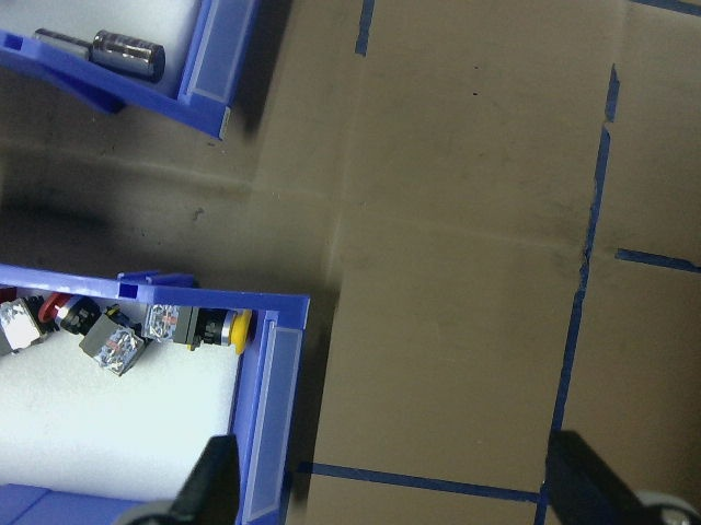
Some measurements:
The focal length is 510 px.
How far off is the point at (23, 212) from whoever took this picture? Answer: About 43.5 cm
What is the distance between the camera and the point at (122, 67)? Answer: About 39.0 cm
Depth to the point at (571, 131), please. Answer: About 46.7 cm
Tell me the distance from the camera to the point at (343, 159). Answer: About 45.3 cm
is the point at (83, 232) further away than 90 cm from cam
(Y/N) Answer: N
Depth to the point at (37, 179), please. Answer: About 43.5 cm
